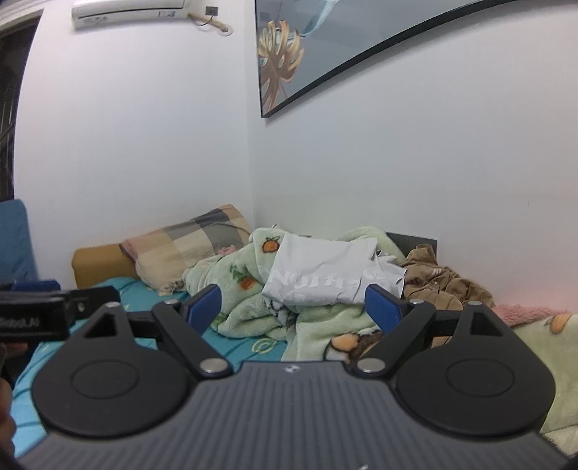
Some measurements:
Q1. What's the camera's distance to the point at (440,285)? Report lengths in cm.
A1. 49.6

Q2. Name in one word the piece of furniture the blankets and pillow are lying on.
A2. bed

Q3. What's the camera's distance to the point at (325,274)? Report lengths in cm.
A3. 51.4

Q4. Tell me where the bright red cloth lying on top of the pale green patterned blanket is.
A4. The cloth on top of the pale green patterned blanket is white, not red, and it is near the middle of the photo.

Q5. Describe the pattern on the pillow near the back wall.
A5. plaid in brown and beige

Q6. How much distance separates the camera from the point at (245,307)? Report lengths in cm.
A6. 67.8

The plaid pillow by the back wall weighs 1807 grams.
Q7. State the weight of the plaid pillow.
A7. 1807 grams

